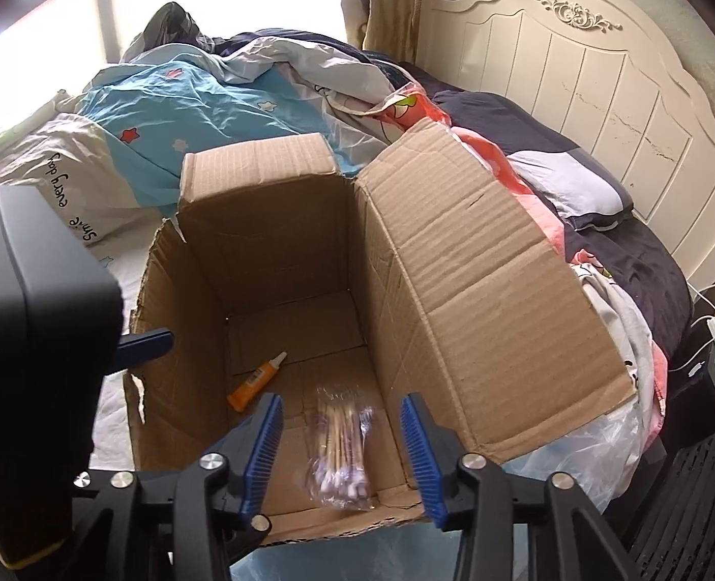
**What's the distance from my viewpoint to the spot at pixel (200, 142)? (Unit: centimetres) Format: JSON**
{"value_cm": 40.4}

**Is the distance from the camera to the spot at pixel (324, 459) smaller than the distance from the camera to the spot at pixel (562, 387)? Format: JSON**
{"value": false}

**How much distance lies between the spot at pixel (338, 460) and the spot at pixel (557, 370), point to point? (Unit: centimetres) Format: JSON**
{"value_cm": 19.5}

**what depth is the spot at pixel (324, 293) at
(Unit: centimetres) Format: JSON**
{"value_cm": 34.8}

**Estimate how far from the lens the spot at pixel (557, 370) is. (Unit: centimetres) Format: JSON**
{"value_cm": 10.7}

